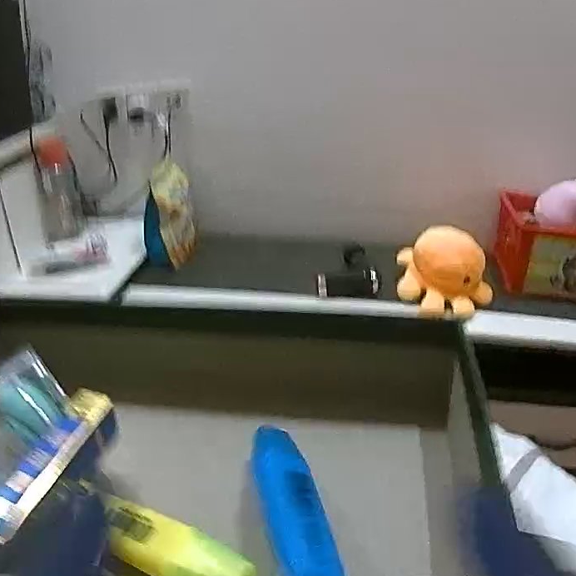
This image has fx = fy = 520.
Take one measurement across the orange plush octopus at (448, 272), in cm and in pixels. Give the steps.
Real size ~ 15.1 cm
Edges: (404, 272), (483, 272)
Size in the image = 483 - 404 = 79 px
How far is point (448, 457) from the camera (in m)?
0.23
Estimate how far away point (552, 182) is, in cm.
102.9
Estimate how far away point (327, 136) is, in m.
1.07
